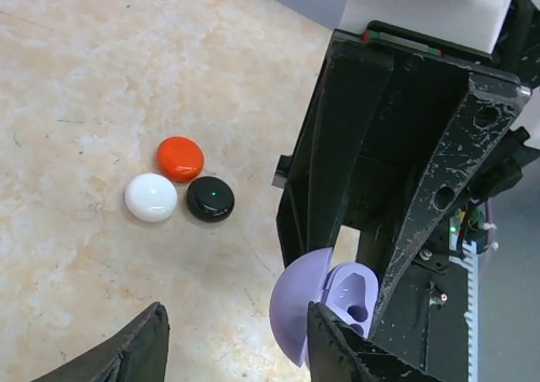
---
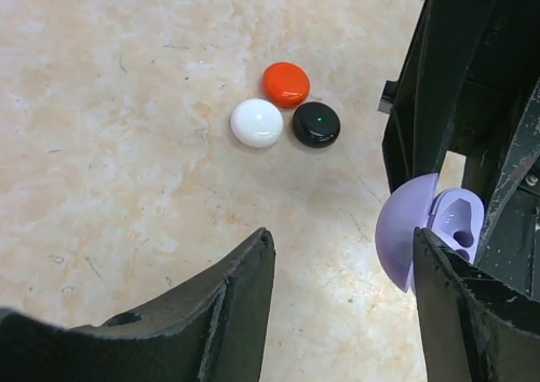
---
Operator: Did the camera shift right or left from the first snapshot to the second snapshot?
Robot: left
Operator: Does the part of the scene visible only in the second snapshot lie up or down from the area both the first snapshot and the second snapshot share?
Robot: down
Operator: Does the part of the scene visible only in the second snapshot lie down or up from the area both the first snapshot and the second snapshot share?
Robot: down
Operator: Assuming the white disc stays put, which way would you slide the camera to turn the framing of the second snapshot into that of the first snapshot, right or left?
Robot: right
